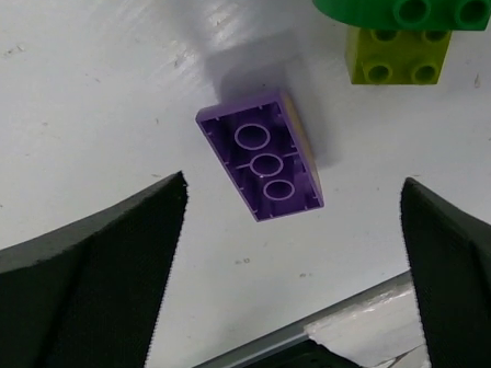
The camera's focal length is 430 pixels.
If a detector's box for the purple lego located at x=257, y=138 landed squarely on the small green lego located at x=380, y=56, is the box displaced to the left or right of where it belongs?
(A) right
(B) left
(A) right
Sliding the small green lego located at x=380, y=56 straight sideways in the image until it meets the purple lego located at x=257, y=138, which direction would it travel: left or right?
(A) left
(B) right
(A) left
